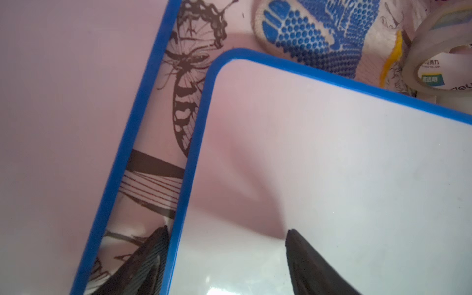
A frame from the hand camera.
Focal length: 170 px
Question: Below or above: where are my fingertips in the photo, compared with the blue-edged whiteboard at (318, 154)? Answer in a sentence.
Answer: In the photo, the fingertips are below the blue-edged whiteboard at (318, 154).

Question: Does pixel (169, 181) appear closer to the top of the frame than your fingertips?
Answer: Yes.

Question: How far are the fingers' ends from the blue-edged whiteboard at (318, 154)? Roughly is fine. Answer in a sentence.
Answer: The straight-line distance between the gripper tips and the blue-edged whiteboard at (318, 154) is 7 cm.

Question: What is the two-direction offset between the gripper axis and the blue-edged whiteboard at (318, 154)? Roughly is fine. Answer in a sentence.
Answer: The sideways and vertical offset from the gripper's axis to the blue-edged whiteboard at (318, 154) is 5 cm right and 4 cm up.

